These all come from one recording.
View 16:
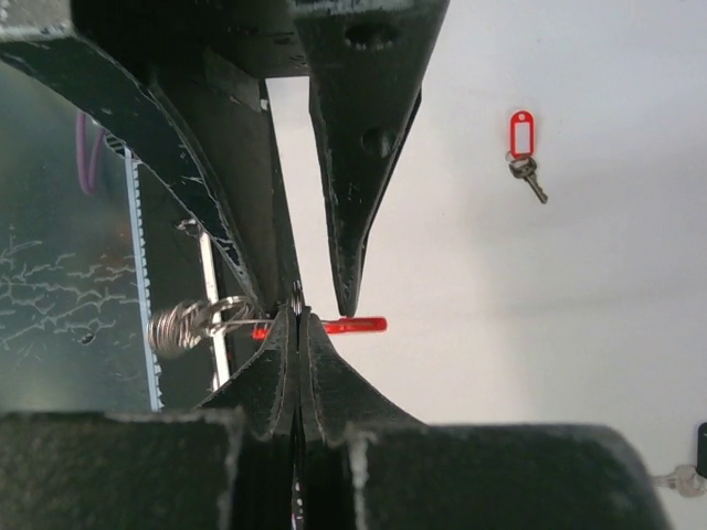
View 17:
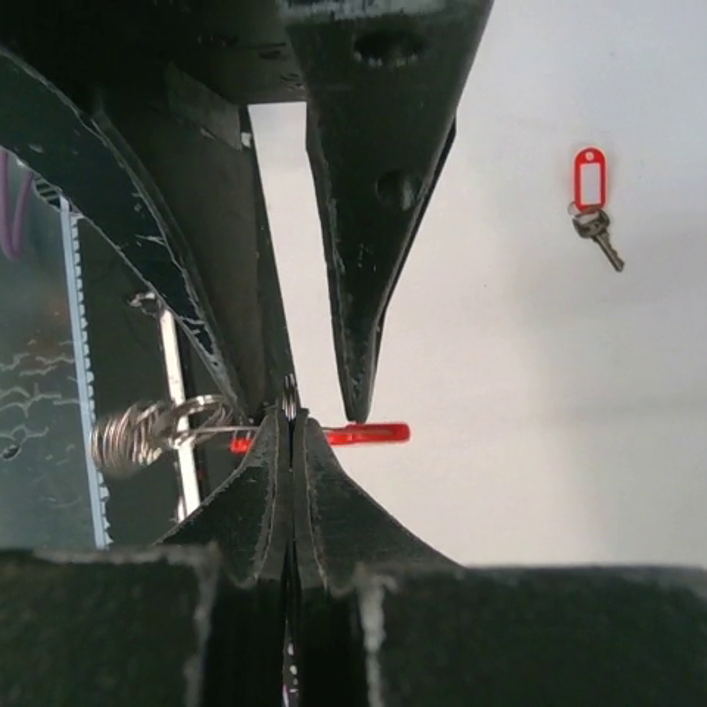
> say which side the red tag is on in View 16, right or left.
right
